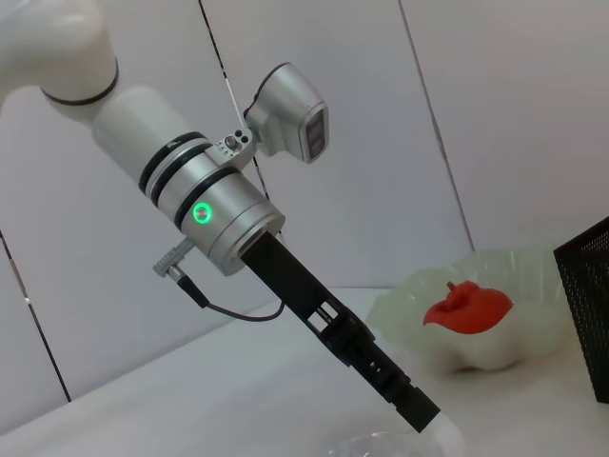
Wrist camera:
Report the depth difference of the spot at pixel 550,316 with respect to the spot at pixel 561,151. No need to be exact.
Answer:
-5 in
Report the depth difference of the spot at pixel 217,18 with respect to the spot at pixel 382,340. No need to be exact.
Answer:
12 in
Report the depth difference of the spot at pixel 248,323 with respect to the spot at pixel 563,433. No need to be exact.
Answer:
22 in
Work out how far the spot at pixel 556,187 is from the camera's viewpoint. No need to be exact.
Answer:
23 in
